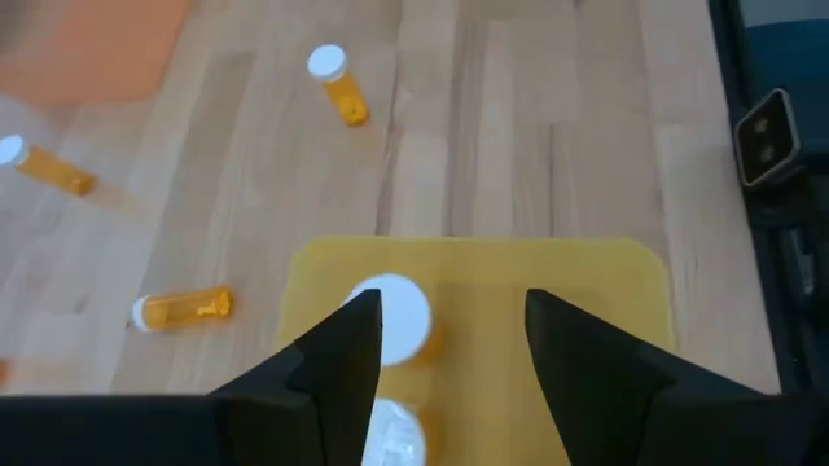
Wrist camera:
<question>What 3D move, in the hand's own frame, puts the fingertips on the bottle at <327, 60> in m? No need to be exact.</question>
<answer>left: 0.07 metres, up: 0.07 metres, forward: 0.21 metres</answer>
